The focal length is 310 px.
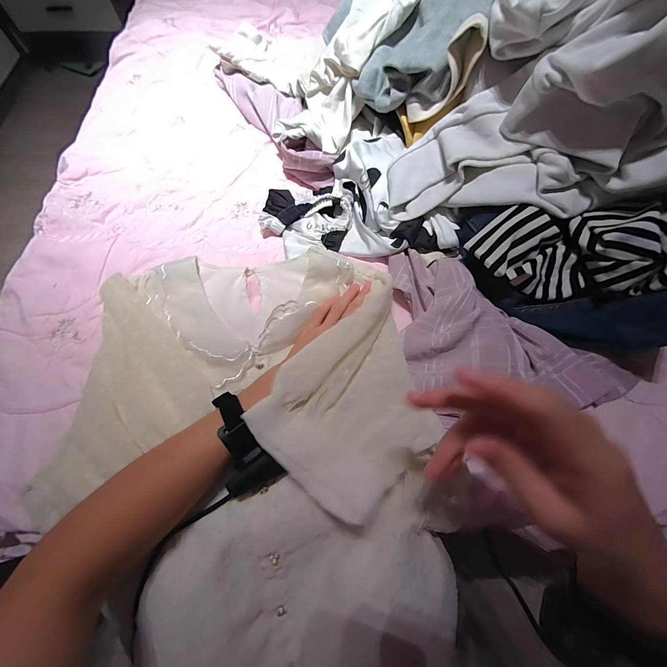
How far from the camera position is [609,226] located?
373 mm

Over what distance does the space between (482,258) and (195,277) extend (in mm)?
386

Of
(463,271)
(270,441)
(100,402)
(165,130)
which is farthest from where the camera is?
(165,130)

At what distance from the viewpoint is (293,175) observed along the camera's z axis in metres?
0.536

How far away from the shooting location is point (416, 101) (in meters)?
0.448

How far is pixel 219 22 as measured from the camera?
2.476 feet

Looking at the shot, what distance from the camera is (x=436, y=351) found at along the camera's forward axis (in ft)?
1.276

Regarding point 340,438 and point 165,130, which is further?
point 165,130

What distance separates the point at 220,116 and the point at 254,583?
0.749m

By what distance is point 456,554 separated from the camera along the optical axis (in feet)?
2.389

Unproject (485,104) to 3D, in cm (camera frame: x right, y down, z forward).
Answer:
(19.8, -29.8, 39.8)

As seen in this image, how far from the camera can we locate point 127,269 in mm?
438

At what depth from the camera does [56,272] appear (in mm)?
431

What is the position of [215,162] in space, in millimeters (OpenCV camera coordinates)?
(-209, -304, 544)

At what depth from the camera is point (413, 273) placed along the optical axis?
440 mm

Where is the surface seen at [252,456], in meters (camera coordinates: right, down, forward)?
(-0.085, 0.130, 0.322)

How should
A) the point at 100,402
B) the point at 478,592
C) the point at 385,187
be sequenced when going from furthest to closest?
the point at 478,592 → the point at 385,187 → the point at 100,402

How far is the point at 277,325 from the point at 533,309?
343 millimetres

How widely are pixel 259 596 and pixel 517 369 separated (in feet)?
1.312

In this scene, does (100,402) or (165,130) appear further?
(165,130)

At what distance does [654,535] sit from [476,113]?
0.465 metres

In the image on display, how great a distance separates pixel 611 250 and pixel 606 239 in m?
0.016
